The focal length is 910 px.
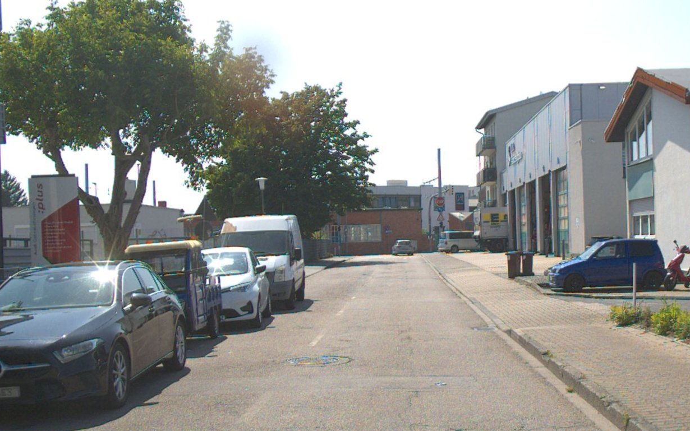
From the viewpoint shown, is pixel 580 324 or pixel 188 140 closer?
pixel 580 324

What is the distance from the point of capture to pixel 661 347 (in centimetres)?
1175

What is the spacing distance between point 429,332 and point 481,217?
59698 millimetres

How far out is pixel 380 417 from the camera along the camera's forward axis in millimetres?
7971

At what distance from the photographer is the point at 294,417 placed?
26.9 feet

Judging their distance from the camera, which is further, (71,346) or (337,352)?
(337,352)

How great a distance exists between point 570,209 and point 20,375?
132ft

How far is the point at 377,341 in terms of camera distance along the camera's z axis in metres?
14.7

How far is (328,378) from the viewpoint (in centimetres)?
1057

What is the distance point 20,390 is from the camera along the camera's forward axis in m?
8.29

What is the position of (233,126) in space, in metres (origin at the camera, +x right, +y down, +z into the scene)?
(-3.71, -2.83, 31.00)

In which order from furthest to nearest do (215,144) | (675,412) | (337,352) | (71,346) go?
(215,144) > (337,352) > (71,346) > (675,412)

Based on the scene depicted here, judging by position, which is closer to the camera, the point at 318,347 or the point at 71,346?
the point at 71,346

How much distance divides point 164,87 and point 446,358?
18516mm

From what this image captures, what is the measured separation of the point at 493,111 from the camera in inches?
3130

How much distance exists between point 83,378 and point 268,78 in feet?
76.3

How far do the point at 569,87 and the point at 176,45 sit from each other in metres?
23.0

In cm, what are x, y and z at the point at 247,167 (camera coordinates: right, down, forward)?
(-690, -324, 6566)

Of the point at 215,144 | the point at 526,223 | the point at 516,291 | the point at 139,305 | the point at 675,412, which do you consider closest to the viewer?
the point at 675,412

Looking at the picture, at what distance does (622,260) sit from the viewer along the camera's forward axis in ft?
81.1

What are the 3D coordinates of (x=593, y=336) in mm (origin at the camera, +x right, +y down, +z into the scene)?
(3816, 1768, 13598)

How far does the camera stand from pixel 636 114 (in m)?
32.9

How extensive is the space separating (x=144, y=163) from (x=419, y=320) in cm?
1423
